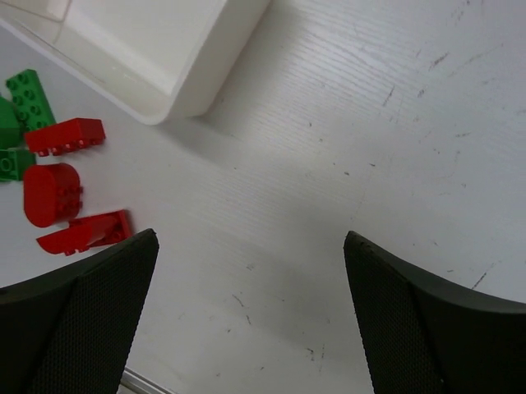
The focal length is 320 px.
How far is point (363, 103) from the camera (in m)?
0.261
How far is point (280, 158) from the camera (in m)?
0.284
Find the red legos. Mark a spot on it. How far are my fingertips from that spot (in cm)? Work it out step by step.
Where the fingertips would meet: pixel (249, 237), depth ≈ 14.9 cm
Red legos: pixel (52, 193), depth ≈ 30.7 cm
Forward = object depth − fingertip depth = 30.7 − 14.9 = 15.8 cm
Right of the fingertips ≈ -19.7 cm
Down from the fingertips ≈ -2.5 cm
Total distance = √(forward² + right² + down²) = √(15.8² + (-19.7)² + (-2.5)²) = 25.4 cm
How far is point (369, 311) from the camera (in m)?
0.114
